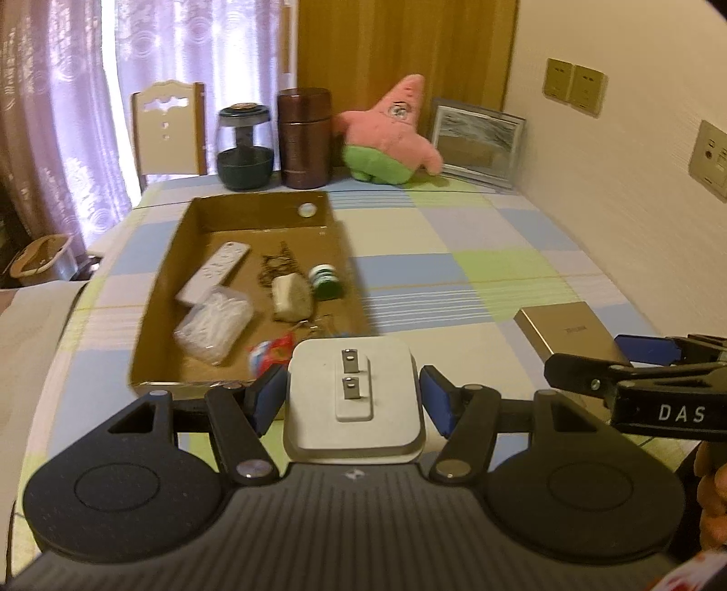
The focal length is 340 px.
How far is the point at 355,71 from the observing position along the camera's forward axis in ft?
1.97

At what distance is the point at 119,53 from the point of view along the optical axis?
939mm

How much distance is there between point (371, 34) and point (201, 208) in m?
0.48

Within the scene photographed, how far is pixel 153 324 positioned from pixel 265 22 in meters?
1.41

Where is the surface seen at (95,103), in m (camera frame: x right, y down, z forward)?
(-1.192, -0.849, 1.036)

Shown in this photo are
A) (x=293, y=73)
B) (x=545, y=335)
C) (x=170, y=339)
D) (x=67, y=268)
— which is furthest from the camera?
(x=67, y=268)

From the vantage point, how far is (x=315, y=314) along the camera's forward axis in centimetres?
38.7

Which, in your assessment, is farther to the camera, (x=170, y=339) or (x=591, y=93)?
(x=591, y=93)

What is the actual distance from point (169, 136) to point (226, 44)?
489mm

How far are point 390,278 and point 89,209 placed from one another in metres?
1.75

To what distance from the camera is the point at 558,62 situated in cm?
47.9

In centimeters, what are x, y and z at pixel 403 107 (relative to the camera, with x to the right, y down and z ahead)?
(9.9, -36.4, 61.2)

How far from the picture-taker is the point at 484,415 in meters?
0.08

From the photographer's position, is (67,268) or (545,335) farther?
(67,268)

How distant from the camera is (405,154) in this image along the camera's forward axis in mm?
612

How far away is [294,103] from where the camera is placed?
547mm

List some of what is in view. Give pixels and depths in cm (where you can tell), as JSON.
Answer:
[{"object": "clear plastic case", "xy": [214, 325]}, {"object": "green-capped bottle", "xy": [325, 282], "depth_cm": 39.4}, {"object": "white plug adapter", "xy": [355, 400], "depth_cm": 12.7}, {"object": "brown canister", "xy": [304, 139], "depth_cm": 58.8}, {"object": "cardboard box", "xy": [168, 268], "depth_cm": 35.2}, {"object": "white remote", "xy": [214, 273], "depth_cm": 40.4}]

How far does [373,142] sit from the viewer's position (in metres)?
0.60
